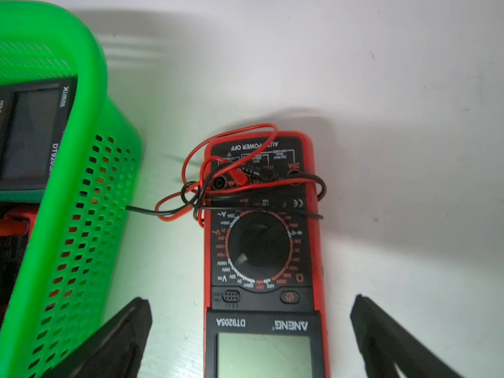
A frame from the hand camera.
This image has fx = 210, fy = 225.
Move the jaws to point at the multimeter at column 5, row 123: how far each way (centimeters)? Return JSON. Positive means right and down.

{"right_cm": -17.2, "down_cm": -5.8}

Estimate depth: the multimeter at column 5, row 123. Measure in centimeters. Return JSON.

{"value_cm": 14.8}

